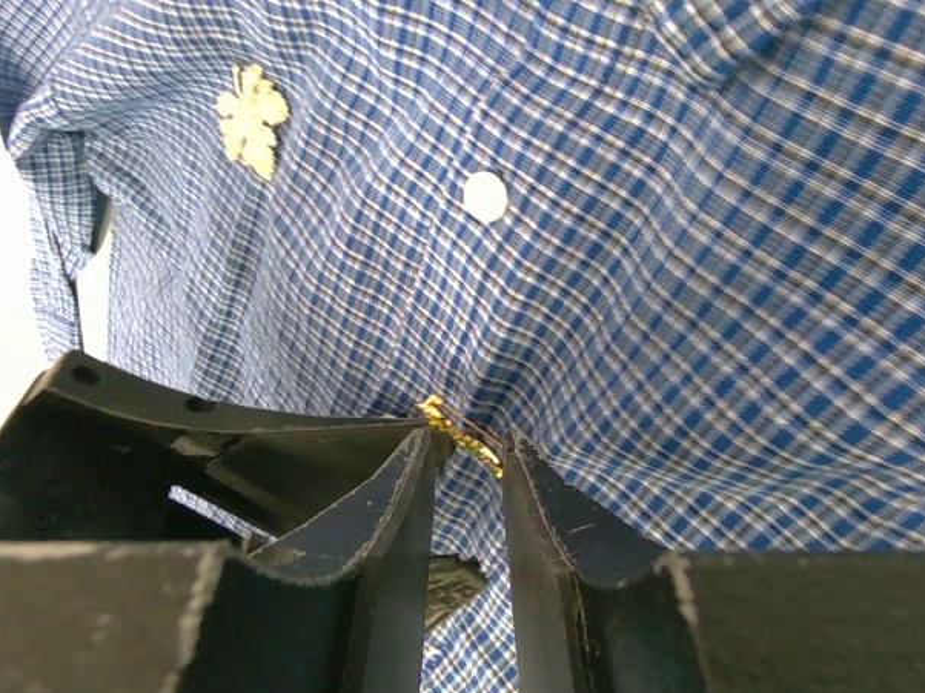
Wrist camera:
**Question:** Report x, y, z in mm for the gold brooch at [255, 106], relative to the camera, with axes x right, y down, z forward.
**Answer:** (-84, -104, 232)

